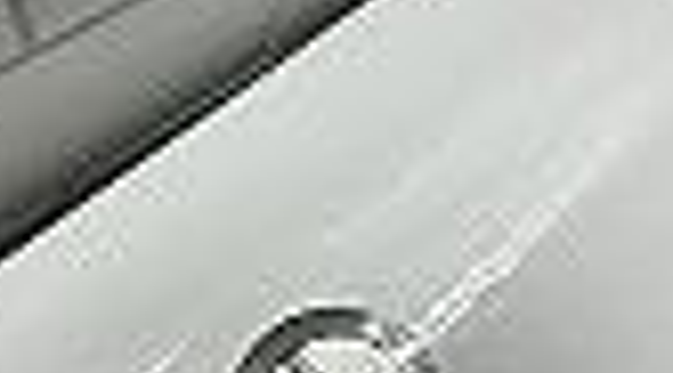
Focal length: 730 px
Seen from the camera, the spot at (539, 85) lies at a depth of 27 centimeters.
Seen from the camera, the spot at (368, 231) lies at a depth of 23 centimeters.
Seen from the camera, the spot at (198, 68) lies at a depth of 24 centimeters.
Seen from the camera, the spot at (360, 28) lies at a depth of 26 centimeters.
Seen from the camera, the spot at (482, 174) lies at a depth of 25 centimeters.
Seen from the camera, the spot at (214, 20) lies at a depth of 23 centimeters.
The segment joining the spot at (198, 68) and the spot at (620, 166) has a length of 15 centimeters.
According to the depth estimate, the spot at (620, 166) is 26 centimeters from the camera.
